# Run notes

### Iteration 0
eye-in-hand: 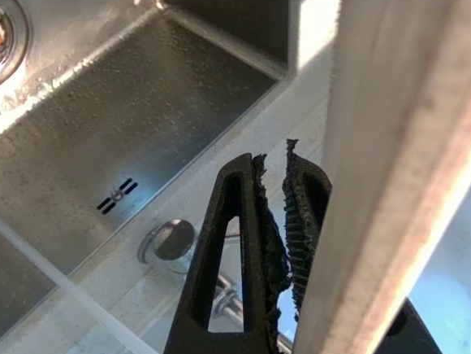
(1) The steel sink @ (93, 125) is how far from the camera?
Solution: I'd say 608 millimetres.
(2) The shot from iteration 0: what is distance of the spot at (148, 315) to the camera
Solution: Around 568 millimetres.
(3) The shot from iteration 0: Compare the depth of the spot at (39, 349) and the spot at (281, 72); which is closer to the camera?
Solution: The spot at (39, 349), it seems.

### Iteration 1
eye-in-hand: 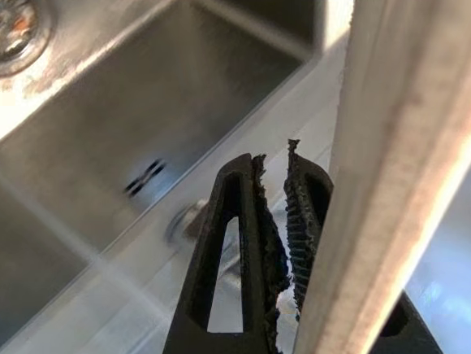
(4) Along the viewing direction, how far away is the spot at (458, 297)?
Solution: Approximately 575 millimetres.
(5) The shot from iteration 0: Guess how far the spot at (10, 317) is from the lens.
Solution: Roughly 495 millimetres from the viewpoint.
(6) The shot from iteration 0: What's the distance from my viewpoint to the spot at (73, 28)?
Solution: 611 millimetres or so.

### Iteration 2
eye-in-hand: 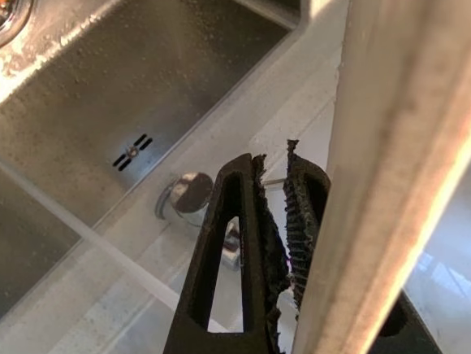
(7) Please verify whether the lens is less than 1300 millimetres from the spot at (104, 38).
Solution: yep
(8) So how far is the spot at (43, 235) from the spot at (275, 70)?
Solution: Roughly 319 millimetres.
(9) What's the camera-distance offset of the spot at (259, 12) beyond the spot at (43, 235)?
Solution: Roughly 120 millimetres.

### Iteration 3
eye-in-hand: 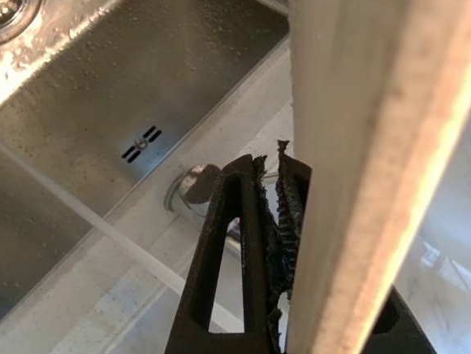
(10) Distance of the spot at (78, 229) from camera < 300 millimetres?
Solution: nope

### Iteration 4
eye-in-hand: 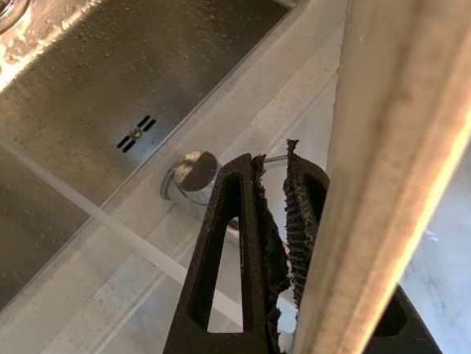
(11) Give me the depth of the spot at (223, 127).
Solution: The depth is 614 millimetres.

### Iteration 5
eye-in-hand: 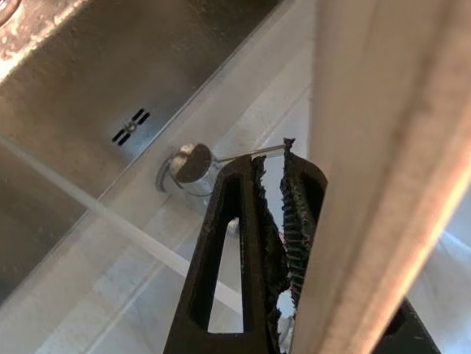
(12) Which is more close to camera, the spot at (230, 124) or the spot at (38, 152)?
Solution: The spot at (38, 152) is closest.
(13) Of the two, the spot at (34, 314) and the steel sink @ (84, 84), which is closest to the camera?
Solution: The spot at (34, 314), it seems.
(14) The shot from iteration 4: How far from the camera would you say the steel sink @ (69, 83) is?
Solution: Its depth is about 594 millimetres.
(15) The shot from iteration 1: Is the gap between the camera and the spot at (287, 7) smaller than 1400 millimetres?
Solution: yep
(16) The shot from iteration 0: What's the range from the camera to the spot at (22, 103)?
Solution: It's 605 millimetres away.
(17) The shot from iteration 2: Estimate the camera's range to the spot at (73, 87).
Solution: Roughly 597 millimetres.
